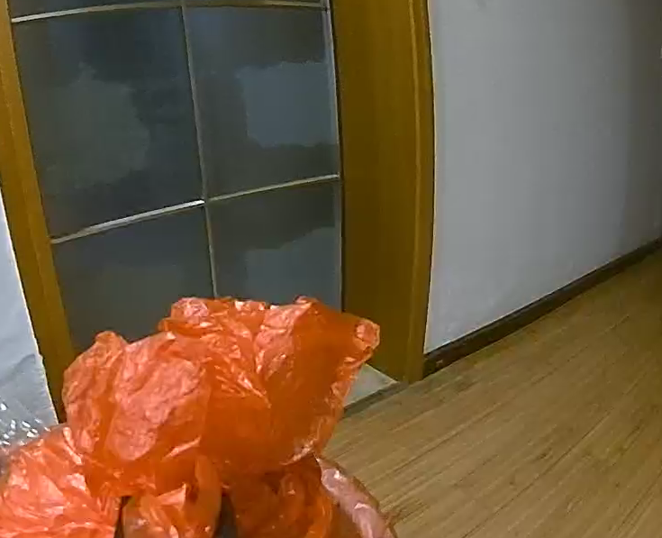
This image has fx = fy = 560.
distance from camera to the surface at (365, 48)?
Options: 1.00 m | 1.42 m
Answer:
1.42 m
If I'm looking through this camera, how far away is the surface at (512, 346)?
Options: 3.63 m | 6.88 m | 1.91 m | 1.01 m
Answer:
1.91 m
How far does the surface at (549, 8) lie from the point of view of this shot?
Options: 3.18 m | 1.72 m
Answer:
1.72 m
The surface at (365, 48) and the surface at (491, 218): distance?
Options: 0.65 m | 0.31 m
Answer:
0.65 m
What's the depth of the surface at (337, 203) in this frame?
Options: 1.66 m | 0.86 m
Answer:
1.66 m
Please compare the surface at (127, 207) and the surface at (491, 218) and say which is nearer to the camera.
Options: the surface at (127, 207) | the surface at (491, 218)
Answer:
the surface at (127, 207)
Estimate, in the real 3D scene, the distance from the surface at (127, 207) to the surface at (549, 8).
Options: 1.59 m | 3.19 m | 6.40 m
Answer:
1.59 m
